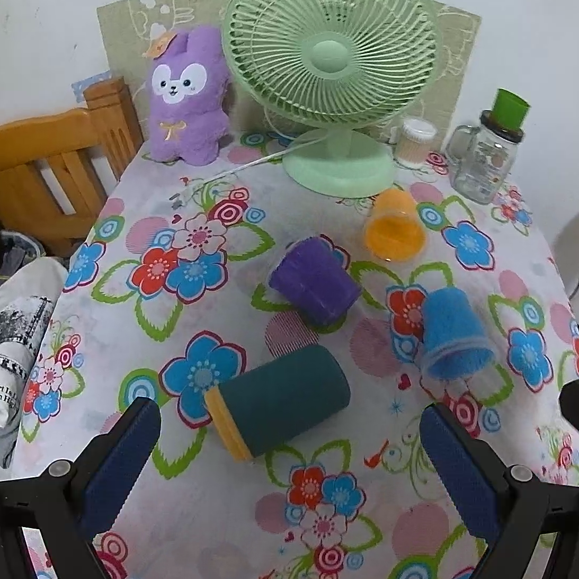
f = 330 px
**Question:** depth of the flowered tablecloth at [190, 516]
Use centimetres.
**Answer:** Approximately 23.7 cm.

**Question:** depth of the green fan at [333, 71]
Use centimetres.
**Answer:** Approximately 24.5 cm.

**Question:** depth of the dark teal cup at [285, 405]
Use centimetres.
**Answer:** Approximately 24.3 cm.

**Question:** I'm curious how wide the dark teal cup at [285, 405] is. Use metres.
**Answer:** Approximately 0.065 m.

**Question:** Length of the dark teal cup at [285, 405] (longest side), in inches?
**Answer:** Approximately 4.3 in.

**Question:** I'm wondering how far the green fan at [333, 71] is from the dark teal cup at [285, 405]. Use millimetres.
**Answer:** Approximately 300 mm.

